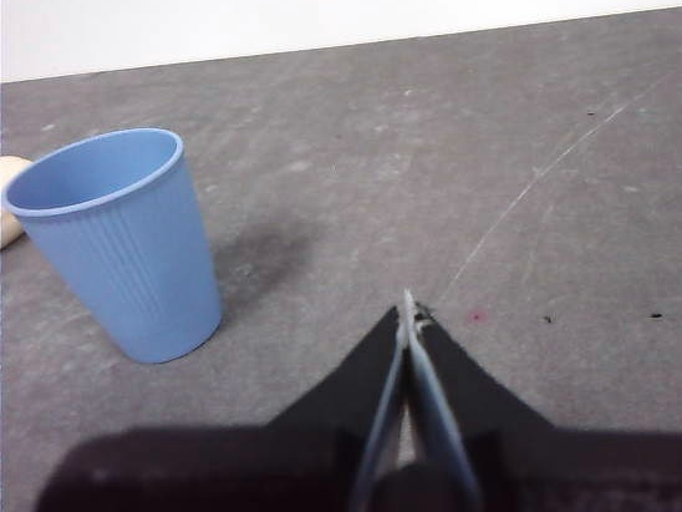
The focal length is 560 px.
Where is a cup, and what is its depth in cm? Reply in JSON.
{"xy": [106, 203], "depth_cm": 24.1}
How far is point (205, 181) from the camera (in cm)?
47.2
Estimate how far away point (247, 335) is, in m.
0.310
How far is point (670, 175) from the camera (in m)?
0.376
